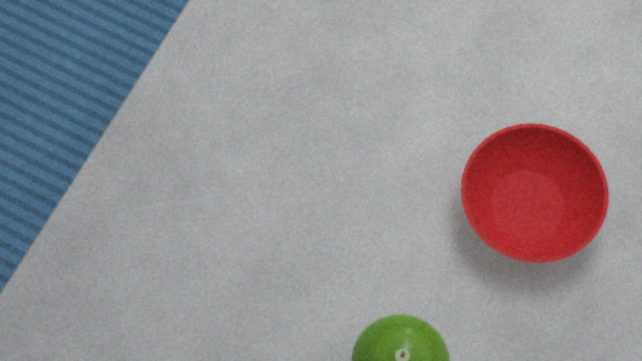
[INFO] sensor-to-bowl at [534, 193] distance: 68 cm
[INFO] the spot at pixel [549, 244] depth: 66 cm
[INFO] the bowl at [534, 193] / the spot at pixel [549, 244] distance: 4 cm
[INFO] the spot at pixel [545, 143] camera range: 67 cm
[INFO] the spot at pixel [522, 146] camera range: 68 cm
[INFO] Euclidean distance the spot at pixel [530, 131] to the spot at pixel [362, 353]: 20 cm
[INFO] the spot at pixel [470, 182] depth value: 66 cm
